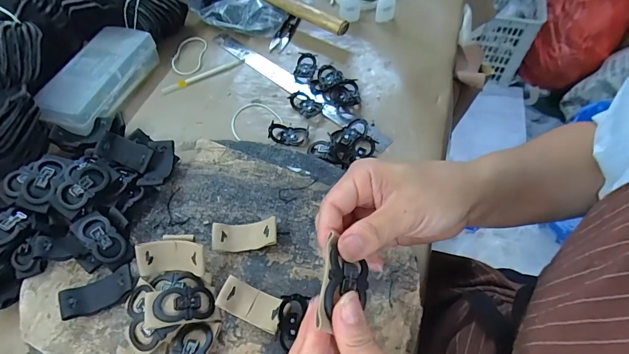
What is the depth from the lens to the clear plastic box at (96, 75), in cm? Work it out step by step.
Edge pixels: (146, 32), (54, 124)
Real span parallel to the image plane ≈ 16.2 cm
Span in the image = √((146 − 54)² + (124 − 32)²) = 130 px
Focal length ≈ 370 px
Depth = focal length × real span ÷ span in the image = 370 × 16.2 ÷ 130 = 46.1 cm
